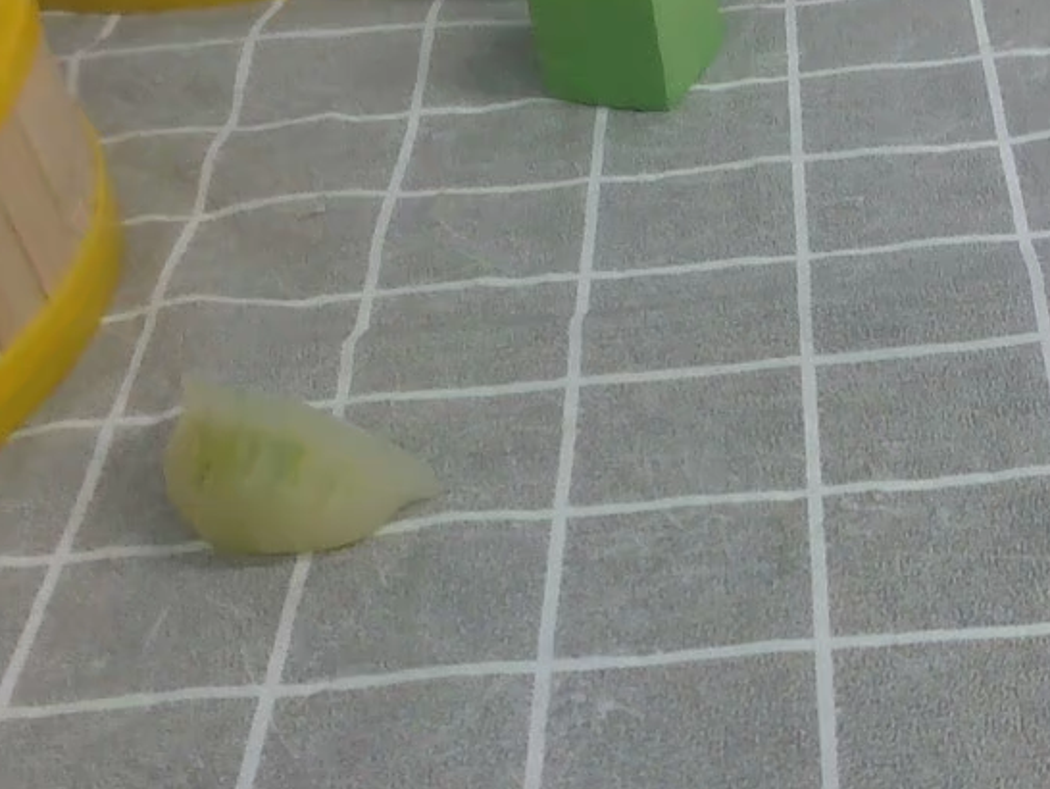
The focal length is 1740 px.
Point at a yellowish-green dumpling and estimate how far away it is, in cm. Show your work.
Pixel: (287, 482)
Opposite edges: (166, 455), (403, 507)
Size in the image = √((403 − 166)² + (507 − 455)²) = 243 px
Actual size ≈ 4.7 cm
Distance from the camera = focal length × actual size ÷ size in the image = 1740 × 4.7 ÷ 243 = 33.7 cm
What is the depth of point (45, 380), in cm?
38.3
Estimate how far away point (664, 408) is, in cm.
35.8
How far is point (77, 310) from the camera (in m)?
0.39
